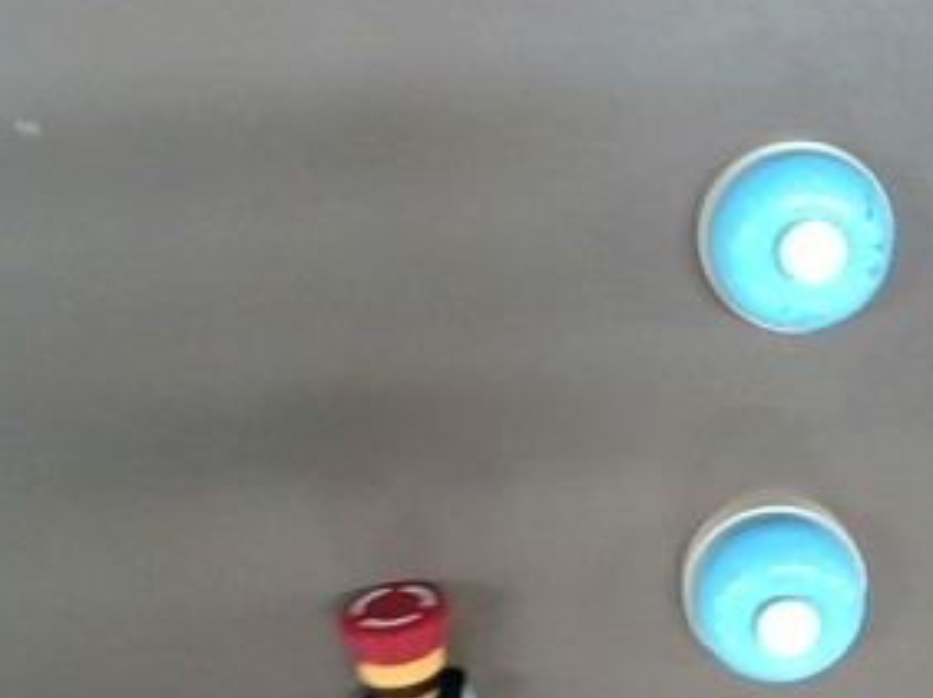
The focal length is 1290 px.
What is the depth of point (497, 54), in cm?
42.2
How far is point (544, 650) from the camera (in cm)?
46.5
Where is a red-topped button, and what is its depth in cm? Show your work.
Location: (392, 623)
Endpoints: (342, 623), (444, 623)
Size in pixels = 444 - 342 = 102 px
Real size ≈ 3.5 cm
Depth = focal length * real size / size in pixels = 1290 * 3.5 / 102 = 44.3 cm
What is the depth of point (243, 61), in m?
0.420
